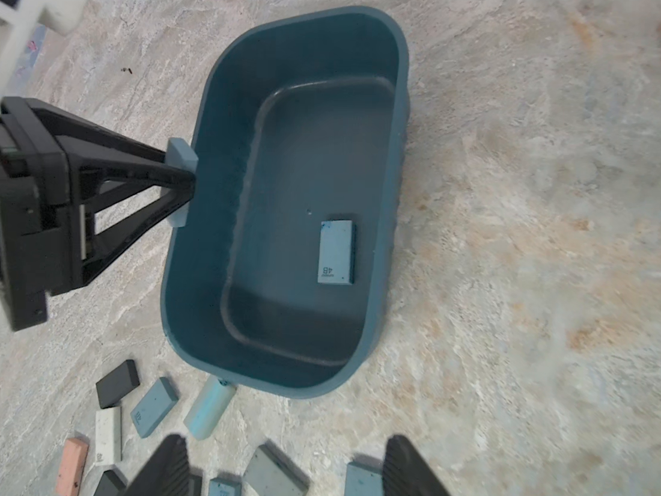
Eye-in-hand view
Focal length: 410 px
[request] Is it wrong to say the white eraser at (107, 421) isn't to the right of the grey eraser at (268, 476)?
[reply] No.
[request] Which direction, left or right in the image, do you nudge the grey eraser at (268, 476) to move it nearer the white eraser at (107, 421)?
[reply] Left.
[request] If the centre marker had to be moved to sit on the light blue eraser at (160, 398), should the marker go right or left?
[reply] Left.
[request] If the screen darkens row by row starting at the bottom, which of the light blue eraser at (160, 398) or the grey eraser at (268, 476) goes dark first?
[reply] The grey eraser.
